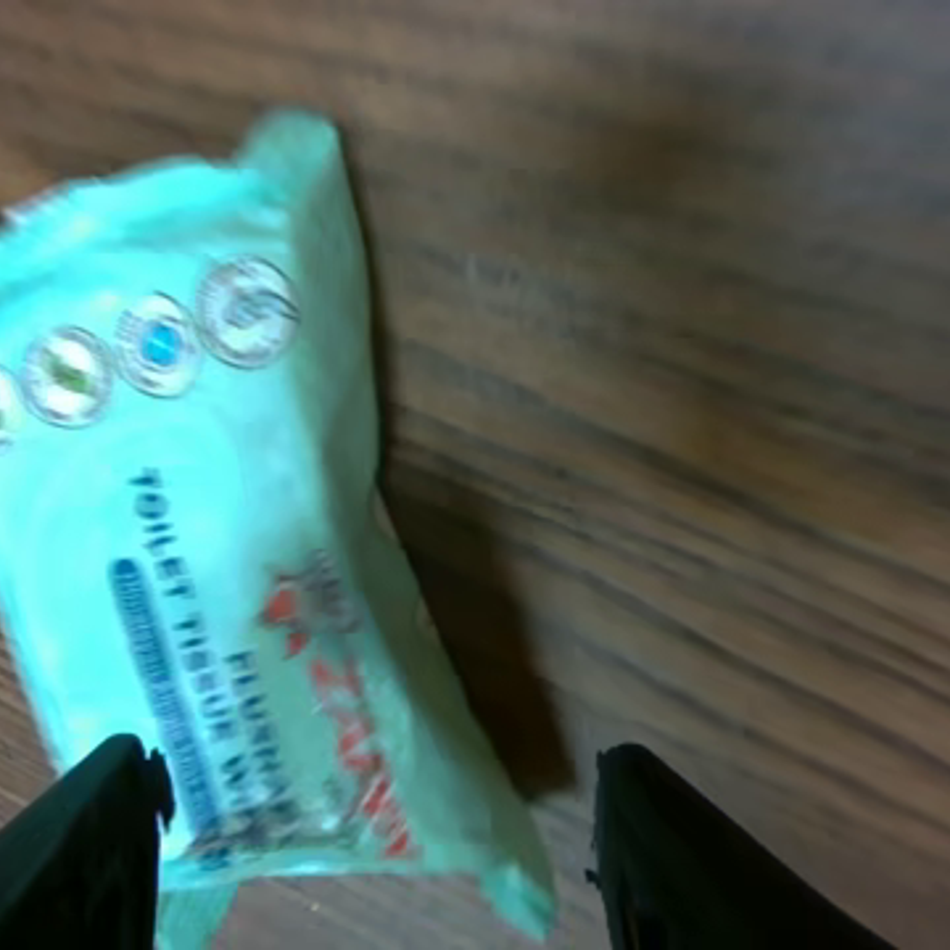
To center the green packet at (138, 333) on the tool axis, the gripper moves 3.4 cm to the left and 4.1 cm up.
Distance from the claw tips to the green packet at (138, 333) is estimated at 6.5 cm.
